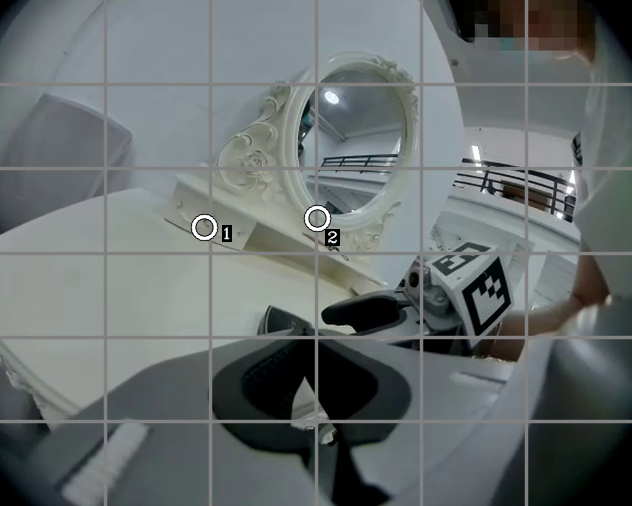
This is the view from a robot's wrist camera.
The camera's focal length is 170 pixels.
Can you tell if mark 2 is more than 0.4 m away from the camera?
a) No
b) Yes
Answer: b
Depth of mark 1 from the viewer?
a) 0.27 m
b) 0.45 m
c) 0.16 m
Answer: a
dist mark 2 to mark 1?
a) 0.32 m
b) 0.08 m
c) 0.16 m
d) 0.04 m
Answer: a
